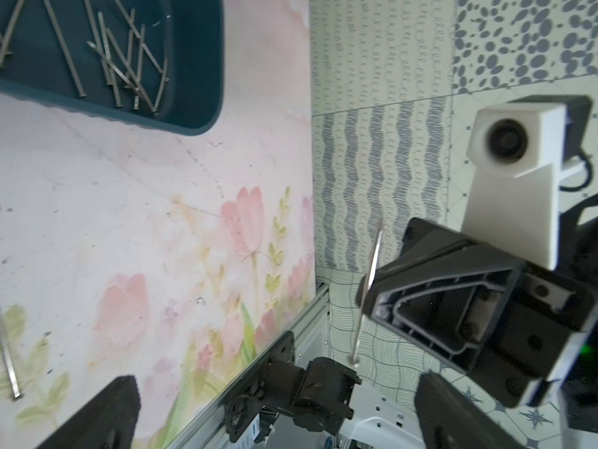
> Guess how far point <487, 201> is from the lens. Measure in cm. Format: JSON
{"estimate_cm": 19.0}
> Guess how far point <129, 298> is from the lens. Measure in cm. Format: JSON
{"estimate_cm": 27.8}
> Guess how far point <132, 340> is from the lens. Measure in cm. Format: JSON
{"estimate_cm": 28.3}
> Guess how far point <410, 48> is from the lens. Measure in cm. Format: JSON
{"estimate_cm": 60.4}
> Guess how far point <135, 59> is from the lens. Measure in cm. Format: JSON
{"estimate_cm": 26.7}
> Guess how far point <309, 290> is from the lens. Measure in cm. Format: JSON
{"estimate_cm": 67.1}
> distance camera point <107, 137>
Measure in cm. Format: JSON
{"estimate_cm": 25.1}
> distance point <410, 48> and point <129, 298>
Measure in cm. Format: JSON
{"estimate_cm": 64.0}
